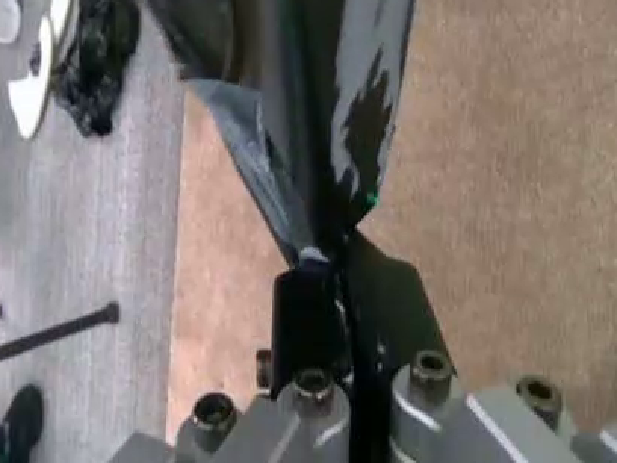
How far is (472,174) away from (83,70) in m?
0.732

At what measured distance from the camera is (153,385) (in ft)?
2.779

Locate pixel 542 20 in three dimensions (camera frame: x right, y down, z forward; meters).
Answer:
(0.205, -0.139, 0.442)

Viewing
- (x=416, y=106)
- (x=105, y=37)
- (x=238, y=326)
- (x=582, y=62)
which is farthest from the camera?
(x=105, y=37)

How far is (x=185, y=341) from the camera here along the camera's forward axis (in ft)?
2.565

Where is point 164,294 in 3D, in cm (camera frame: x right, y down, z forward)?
(-24.8, 8.0, 82.5)

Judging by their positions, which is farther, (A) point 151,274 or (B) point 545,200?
(A) point 151,274

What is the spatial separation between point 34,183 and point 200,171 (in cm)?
68.6

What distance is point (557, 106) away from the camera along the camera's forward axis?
43.1cm

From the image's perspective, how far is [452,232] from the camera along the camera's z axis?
490 mm

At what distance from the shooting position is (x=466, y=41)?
49.3 cm

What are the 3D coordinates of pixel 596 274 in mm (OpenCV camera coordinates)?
(233, 26, 406)

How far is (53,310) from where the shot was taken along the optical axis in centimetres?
112.4

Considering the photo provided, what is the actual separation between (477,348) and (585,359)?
0.089 m

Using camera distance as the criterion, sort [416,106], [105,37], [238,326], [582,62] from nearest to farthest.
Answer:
1. [582,62]
2. [416,106]
3. [238,326]
4. [105,37]

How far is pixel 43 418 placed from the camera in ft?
3.818

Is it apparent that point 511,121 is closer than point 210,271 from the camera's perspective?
Yes

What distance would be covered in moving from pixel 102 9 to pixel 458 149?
70.2cm

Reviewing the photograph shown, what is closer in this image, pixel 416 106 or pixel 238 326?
pixel 416 106

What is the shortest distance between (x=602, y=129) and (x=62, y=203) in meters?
1.049

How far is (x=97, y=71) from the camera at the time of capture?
0.892 m

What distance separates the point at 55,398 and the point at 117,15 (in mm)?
684

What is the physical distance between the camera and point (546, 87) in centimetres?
43.7
